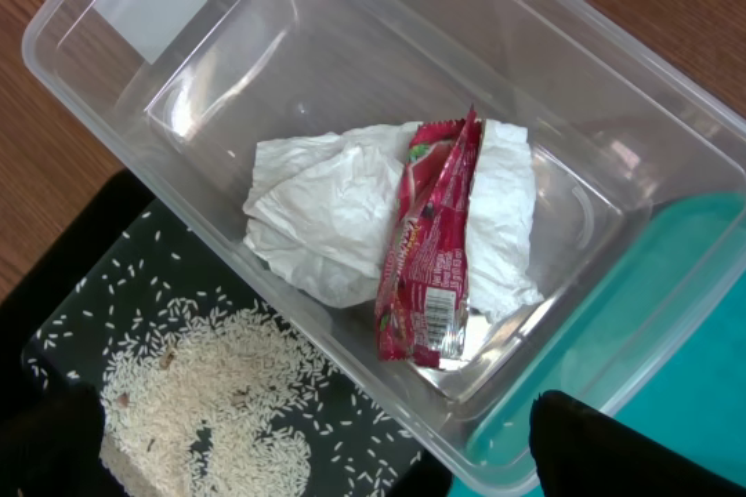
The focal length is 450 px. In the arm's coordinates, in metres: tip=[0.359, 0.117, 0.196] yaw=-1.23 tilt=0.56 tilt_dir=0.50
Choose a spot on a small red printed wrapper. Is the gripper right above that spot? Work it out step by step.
Small red printed wrapper: pixel (420, 312)
Spot straight below the gripper: (339, 350)
Gap right in the picture ≈ 0.040 m
Gap up in the picture ≈ 0.015 m
Picture right, in the arm's axes = (cos(yaw), sin(yaw)) = (cos(-1.23), sin(-1.23)) = (0.334, -0.942)
Picture up, in the arm's axes = (-sin(yaw), cos(yaw)) = (0.942, 0.334)
Move = gap right × picture right + gap up × picture up = 0.040 × (0.334, -0.942) + 0.015 × (0.942, 0.334) = (0.027, -0.033) m
Goal = tip + move = (0.359, 0.117) + (0.027, -0.033) = (0.386, 0.084) m
Distance to move = √(0.027² + (-0.033)²) = 0.043 m
Lined up (within 0.02 m)? 0.043 ≥ 0.02, so no
